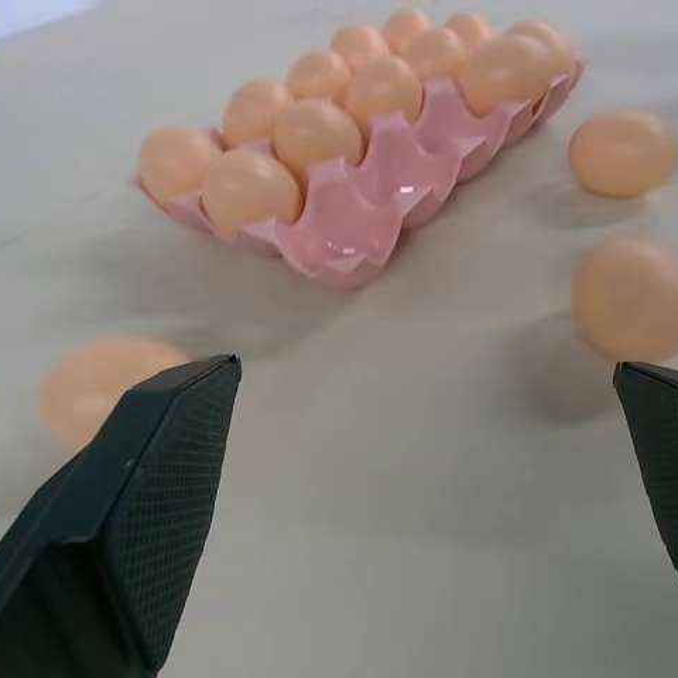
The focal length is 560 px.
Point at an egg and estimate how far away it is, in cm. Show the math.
Position in the image: (623, 151)
Edges: (624, 110), (624, 198)
Span in the image = 198 - 110 = 88 px
Actual span ≈ 3.8 cm
Depth = focal length · actual span / span in the image = 560 · 3.8 / 88 = 24.2 cm
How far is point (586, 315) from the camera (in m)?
0.178
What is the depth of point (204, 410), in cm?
8.3
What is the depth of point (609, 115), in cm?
24.1
